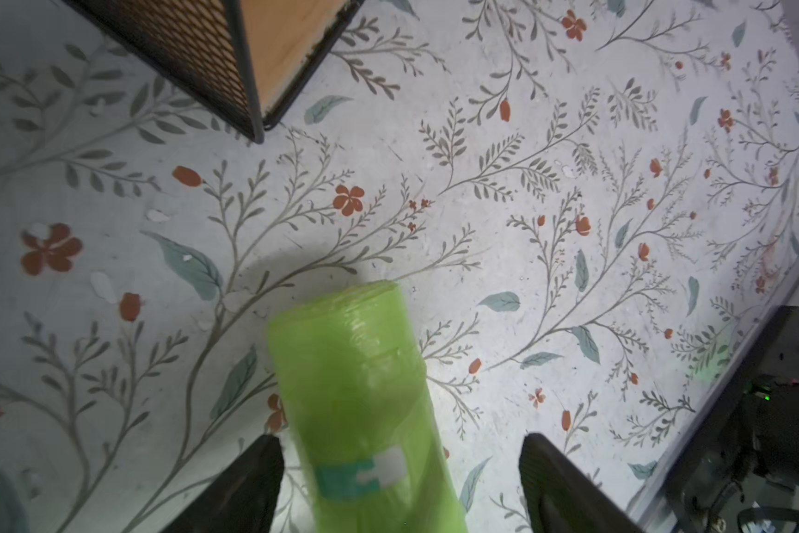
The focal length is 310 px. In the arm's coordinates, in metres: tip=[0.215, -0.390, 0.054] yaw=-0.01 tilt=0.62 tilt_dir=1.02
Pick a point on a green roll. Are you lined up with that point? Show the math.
Green roll: at (352, 384)
Spot straight below the gripper: (407, 448)
Error right in the image ≈ -0.017 m
Error up in the image ≈ 0.020 m
Image right, in the arm's axes = (cos(yaw), sin(yaw)) = (cos(-0.01), sin(-0.01)) = (1.000, -0.010)
Image up, in the arm's axes = (-sin(yaw), cos(yaw)) = (0.010, 1.000)
Move = error right · image right + error up · image up = -0.017 · (1.000, -0.010) + 0.020 · (0.010, 1.000) = (-0.017, 0.020) m
New position = tip + move = (0.215, -0.390) + (-0.017, 0.020) = (0.198, -0.370) m
Distance to move = √((-0.017)² + 0.020²) = 0.026 m
Lined up (within 0.02 m)? 0.026 ≥ 0.02, so no
